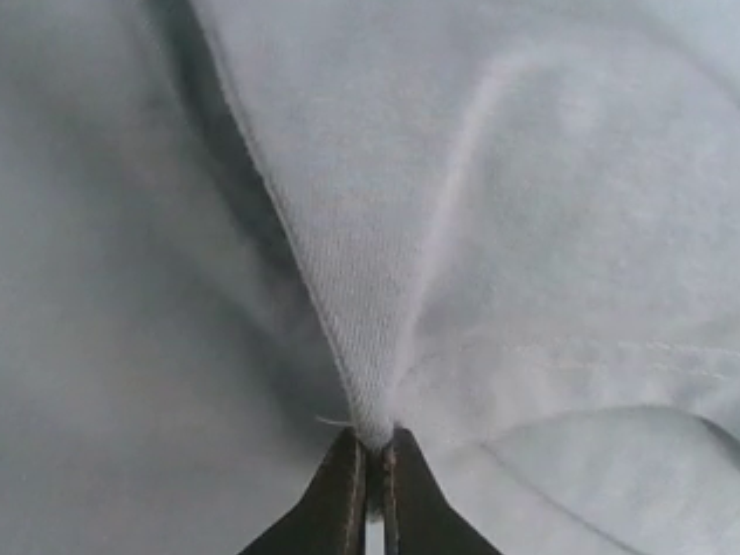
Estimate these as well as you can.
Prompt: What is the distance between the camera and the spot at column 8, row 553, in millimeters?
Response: Roughly 153 mm.

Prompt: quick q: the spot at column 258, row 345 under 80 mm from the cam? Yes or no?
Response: No.

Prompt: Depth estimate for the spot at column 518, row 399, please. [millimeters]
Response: Roughly 165 mm.

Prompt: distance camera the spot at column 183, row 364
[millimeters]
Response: Roughly 154 mm.

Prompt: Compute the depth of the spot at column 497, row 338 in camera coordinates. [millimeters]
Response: Roughly 160 mm.

